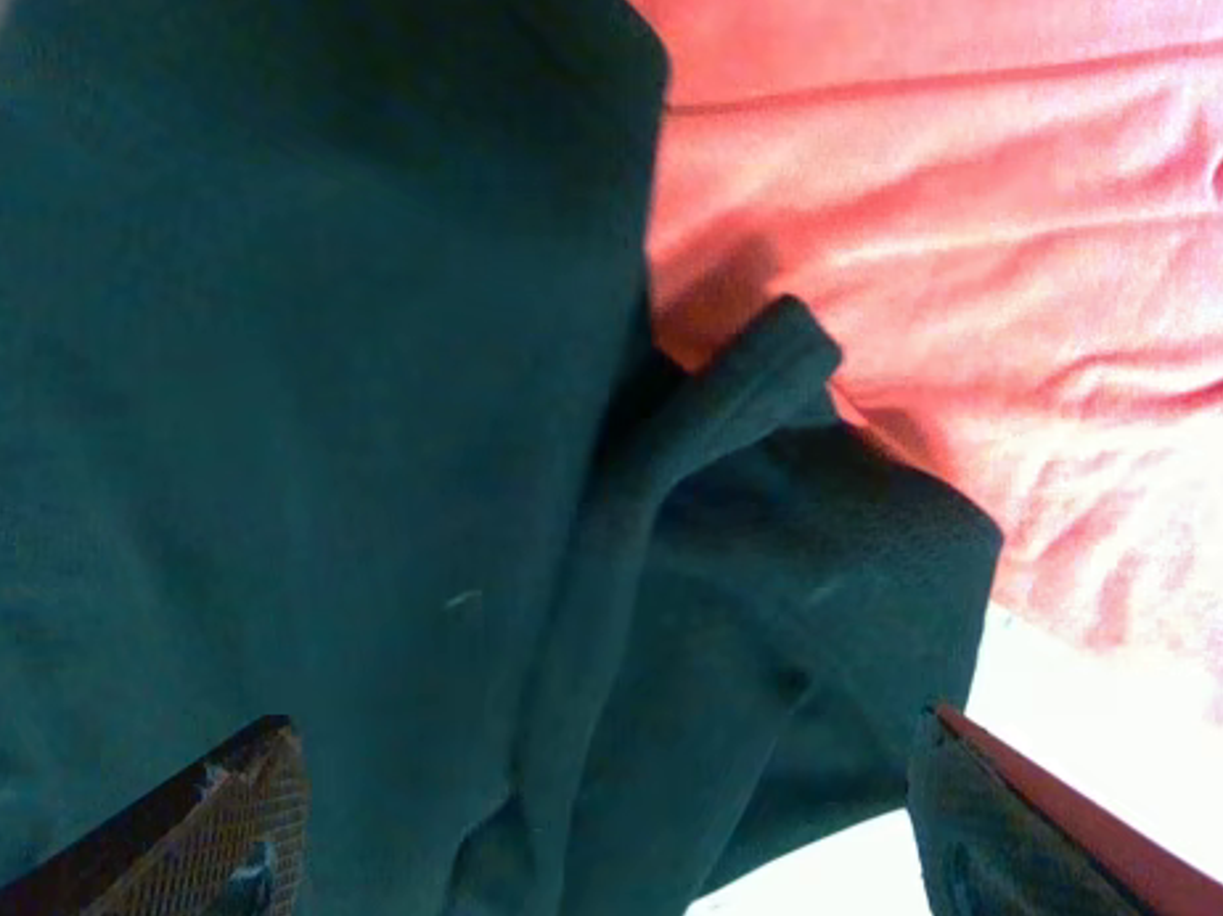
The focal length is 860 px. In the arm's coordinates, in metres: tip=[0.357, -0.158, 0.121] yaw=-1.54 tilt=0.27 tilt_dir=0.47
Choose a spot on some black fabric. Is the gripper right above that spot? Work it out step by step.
Black fabric: pixel (276, 456)
Going straight down, the gripper lands at: (656, 535)
Offset right in the picture ~ -0.102 m
Offset up in the picture ~ 0.012 m
Picture right, in the arm's axes = (cos(yaw), sin(yaw)) = (cos(-1.54), sin(-1.54)) = (0.031, -1.000)
Picture up, in the arm's axes = (-sin(yaw), cos(yaw)) = (1.000, 0.031)
Move = offset right * picture right + offset up * picture up = -0.102 * (0.031, -1.000) + 0.012 * (1.000, 0.031) = (0.009, 0.102) m
Target = tip + move = (0.357, -0.158) + (0.009, 0.102) = (0.366, -0.056) m
Distance to move = sqrt(0.009**2 + 0.102**2) = 0.102 m
Lined up (within 0.02 m)? 0.102 >= 0.02, so no
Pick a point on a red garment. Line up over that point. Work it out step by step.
Red garment: pixel (1094, 197)
Going straight down, the gripper lands at: (656, 535)
Offset right in the picture ~ 0.095 m
Offset up in the picture ~ 0.077 m
Picture right, in the arm's axes = (cos(yaw), sin(yaw)) = (cos(-1.54), sin(-1.54)) = (0.031, -1.000)
Picture up, in the arm's axes = (-sin(yaw), cos(yaw)) = (1.000, 0.031)
Move = offset right * picture right + offset up * picture up = 0.095 * (0.031, -1.000) + 0.077 * (1.000, 0.031) = (0.080, -0.093) m
Target = tip + move = (0.357, -0.158) + (0.080, -0.093) = (0.437, -0.251) m
Distance to move = sqrt(0.080**2 + (-0.093)**2) = 0.123 m
Lined up already (within 0.02 m)? 0.123 >= 0.02, so no
